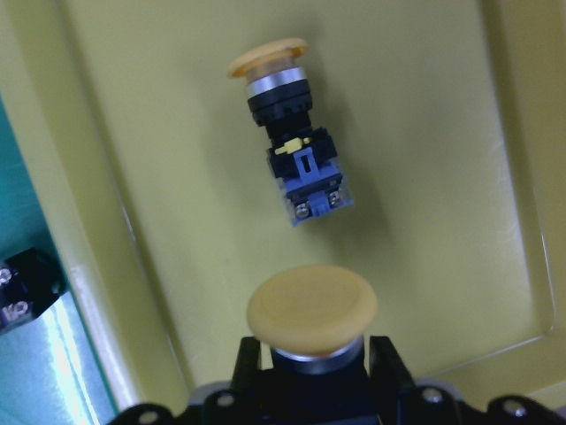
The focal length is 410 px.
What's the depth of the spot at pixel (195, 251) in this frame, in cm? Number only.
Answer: 21.3
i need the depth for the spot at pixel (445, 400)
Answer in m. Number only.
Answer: 0.109
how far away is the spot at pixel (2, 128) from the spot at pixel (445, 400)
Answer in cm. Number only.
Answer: 21.7
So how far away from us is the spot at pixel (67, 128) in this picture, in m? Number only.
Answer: 0.182
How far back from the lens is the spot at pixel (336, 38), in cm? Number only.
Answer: 20.7
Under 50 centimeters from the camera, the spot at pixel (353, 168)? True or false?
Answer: True.
